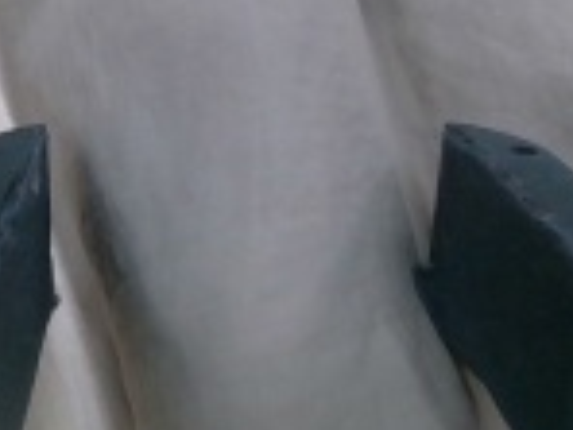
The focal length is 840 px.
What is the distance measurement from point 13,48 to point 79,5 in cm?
1.3

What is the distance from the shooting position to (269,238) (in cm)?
10.1

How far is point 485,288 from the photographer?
92 millimetres

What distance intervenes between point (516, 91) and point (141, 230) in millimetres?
61

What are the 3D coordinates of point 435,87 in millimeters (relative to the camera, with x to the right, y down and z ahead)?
(23, -20, 134)

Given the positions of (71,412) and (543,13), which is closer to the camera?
(71,412)

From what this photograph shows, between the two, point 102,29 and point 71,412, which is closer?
point 71,412

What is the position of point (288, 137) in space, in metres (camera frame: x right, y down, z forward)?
(0.000, -0.010, 0.110)

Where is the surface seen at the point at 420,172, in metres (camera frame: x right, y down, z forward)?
(0.019, -0.006, 0.127)

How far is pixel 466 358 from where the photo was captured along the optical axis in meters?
0.097

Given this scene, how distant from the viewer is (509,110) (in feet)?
0.422

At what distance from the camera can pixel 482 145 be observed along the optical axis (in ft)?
0.322

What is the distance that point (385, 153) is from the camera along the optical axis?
0.118 metres

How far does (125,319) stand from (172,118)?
29 millimetres

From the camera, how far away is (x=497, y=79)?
131 millimetres

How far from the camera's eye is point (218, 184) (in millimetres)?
107

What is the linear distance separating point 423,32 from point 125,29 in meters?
0.048

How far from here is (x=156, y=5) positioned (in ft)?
0.403

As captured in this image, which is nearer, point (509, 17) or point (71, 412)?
point (71, 412)

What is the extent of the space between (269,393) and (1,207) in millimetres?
36

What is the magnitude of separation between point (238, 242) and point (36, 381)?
29 millimetres
